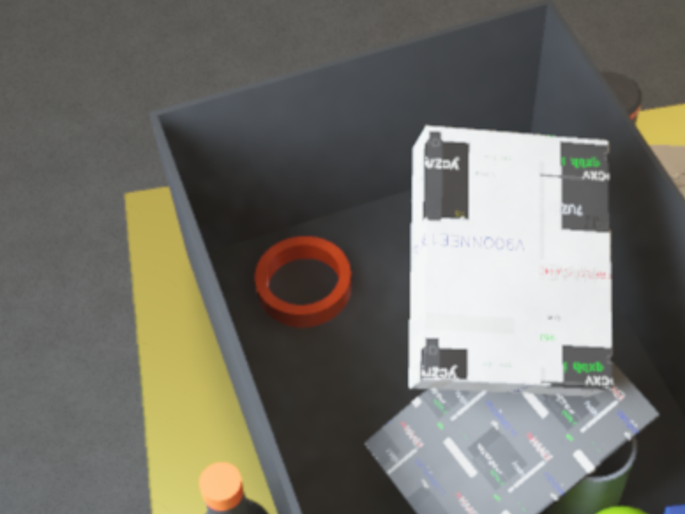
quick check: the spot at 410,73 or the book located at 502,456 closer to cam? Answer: the book located at 502,456
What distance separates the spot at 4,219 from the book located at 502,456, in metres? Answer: 1.426 metres
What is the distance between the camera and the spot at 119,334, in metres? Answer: 2.011 metres
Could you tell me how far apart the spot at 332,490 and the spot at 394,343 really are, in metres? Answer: 0.170 metres
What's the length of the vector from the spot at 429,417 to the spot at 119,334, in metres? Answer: 1.097 metres
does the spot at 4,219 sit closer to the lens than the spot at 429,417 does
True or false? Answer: false
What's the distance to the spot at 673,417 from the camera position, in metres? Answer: 1.112 metres
